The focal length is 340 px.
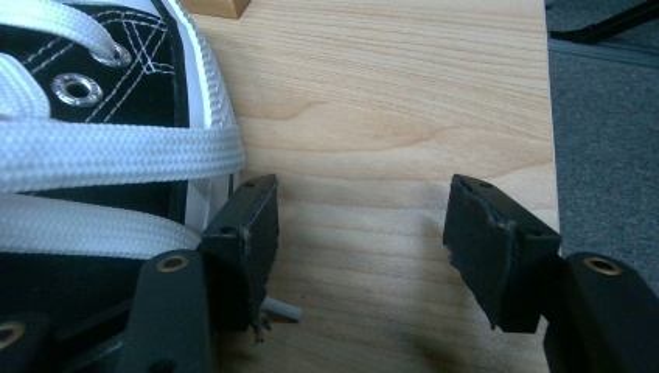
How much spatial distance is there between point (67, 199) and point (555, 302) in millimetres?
98

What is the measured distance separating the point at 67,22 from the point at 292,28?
0.103m

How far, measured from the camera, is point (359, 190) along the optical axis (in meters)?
0.120

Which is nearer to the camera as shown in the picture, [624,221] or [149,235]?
[149,235]

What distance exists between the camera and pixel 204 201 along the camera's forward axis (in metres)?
0.078

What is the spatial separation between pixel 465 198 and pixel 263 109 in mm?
90

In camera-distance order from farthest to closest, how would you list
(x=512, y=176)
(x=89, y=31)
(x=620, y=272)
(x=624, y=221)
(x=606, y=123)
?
(x=606, y=123) > (x=624, y=221) > (x=512, y=176) > (x=89, y=31) > (x=620, y=272)

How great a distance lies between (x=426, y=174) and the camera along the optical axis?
0.122 metres

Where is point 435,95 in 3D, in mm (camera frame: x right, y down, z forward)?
(45, -38, 141)

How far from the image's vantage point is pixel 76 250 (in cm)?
6.4

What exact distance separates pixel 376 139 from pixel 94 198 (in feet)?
0.307

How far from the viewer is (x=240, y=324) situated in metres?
0.070

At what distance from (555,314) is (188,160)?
83 millimetres

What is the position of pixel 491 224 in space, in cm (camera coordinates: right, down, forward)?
(3.6, 0.8, 7.4)

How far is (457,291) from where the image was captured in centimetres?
10.2

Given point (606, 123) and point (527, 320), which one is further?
point (606, 123)

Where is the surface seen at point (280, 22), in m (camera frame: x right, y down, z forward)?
(-0.025, -0.083, 0.170)

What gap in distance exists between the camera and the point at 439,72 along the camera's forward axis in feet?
0.486

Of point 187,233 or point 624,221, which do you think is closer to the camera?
point 187,233

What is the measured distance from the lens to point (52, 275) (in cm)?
6.2

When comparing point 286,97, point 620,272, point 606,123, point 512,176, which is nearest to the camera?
point 620,272

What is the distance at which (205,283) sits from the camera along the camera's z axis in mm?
57

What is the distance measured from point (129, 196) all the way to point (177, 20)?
0.072 m
